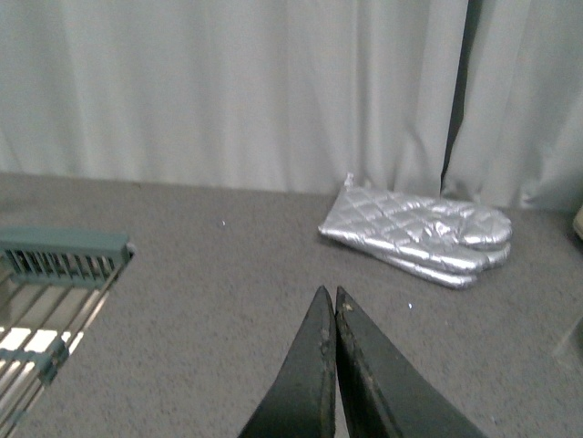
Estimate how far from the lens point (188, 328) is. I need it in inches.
It's about 15.7 in away.
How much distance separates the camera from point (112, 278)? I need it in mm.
469 mm.
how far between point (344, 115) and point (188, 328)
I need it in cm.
About 38.8 cm apart.
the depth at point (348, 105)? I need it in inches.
22.2 in from the camera.
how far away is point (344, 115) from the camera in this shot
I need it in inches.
22.5 in.
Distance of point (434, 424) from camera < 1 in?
no
